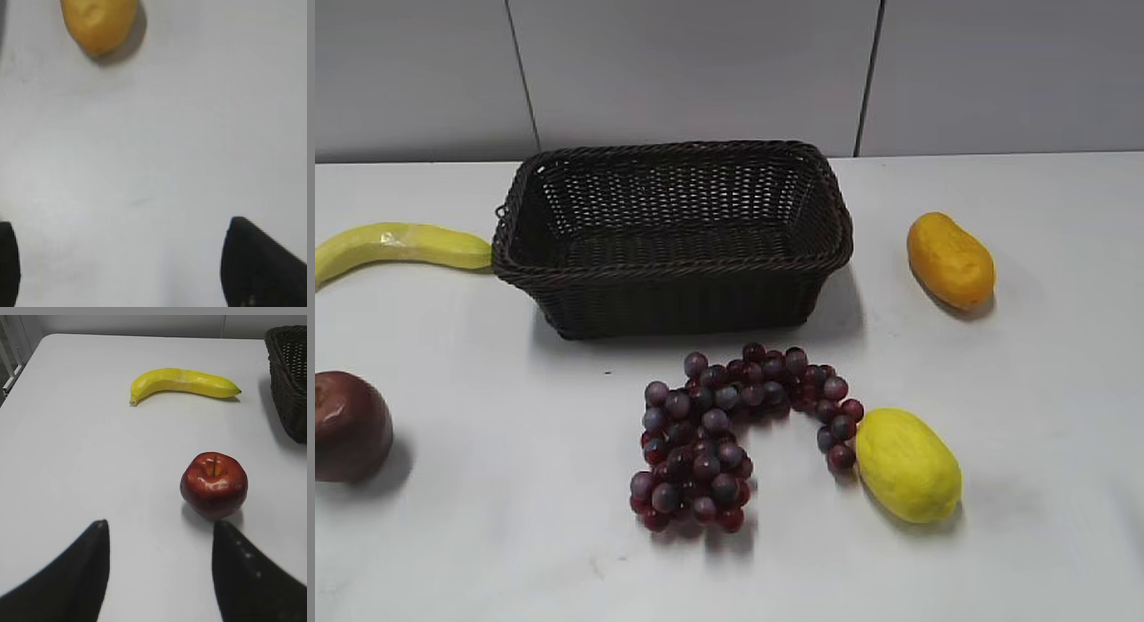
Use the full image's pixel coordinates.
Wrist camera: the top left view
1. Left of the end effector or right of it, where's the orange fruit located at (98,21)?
Left.
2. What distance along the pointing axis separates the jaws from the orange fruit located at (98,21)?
226 mm.
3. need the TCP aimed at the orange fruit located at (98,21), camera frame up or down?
Up.
